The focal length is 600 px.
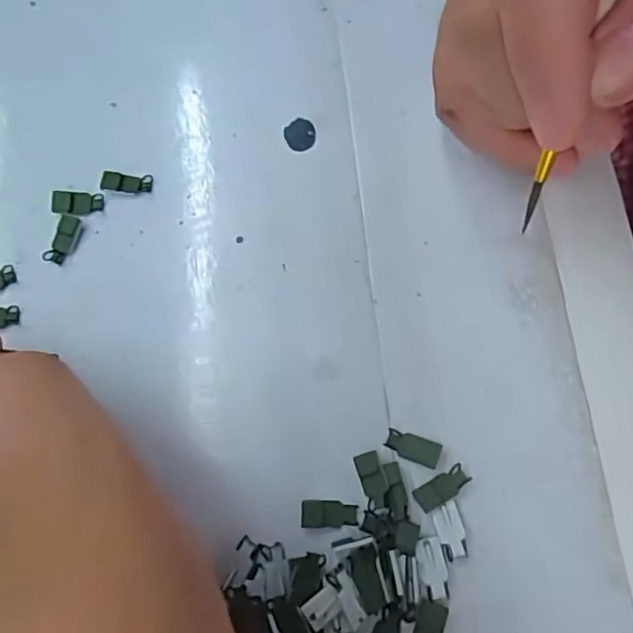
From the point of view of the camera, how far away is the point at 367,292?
17.6 centimetres

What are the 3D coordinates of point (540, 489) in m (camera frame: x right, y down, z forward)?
(0.059, 0.045, 0.158)

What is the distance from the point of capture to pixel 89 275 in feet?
0.581

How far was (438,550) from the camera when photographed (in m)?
0.152

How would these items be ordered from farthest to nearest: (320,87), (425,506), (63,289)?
(320,87) > (63,289) > (425,506)

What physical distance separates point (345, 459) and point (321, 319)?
1.57 inches

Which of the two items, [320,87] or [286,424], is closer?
[286,424]

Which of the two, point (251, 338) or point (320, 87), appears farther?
point (320, 87)

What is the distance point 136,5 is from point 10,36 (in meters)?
0.044

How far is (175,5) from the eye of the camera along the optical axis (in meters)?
0.207

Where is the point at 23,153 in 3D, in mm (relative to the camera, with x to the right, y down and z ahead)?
(-93, -52, 191)

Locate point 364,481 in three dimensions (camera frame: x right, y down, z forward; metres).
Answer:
(0.013, 0.043, 0.158)

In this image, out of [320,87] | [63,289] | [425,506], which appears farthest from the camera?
[320,87]

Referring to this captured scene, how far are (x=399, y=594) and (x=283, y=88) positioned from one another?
0.154 m

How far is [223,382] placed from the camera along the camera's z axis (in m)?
0.167

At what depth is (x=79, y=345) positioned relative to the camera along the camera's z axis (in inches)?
6.69

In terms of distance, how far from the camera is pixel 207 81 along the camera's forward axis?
19.7 centimetres

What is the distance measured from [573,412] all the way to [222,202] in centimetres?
11.8

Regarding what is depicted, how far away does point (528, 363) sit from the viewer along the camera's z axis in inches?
6.66

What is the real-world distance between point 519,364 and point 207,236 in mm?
98

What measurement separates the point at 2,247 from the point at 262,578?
0.400 feet

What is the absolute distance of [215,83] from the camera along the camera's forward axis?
198 mm

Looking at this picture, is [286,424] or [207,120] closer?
[286,424]
